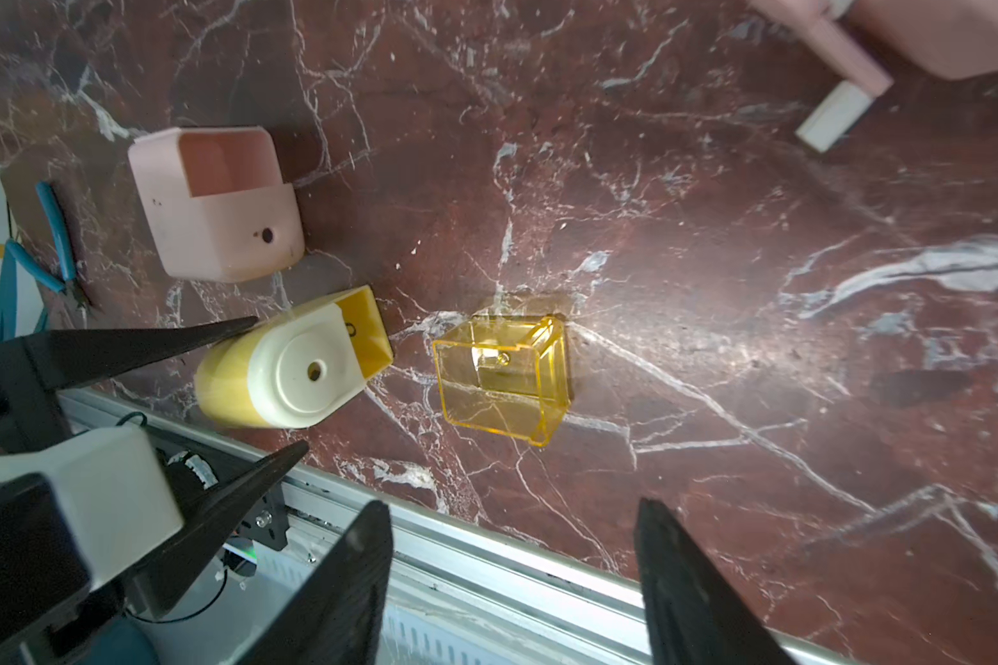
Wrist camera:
[INFO] foreground pick, the pink sharpener located at (217, 211) vs the table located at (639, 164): The table.
[INFO] distance the table to the pink sharpener located at (217, 211): 0.21m.
[INFO] the yellow sharpener located at (298, 374) measured width: 0.05m.
[INFO] lens-to-yellow sharpener located at (298, 374) distance: 0.20m.
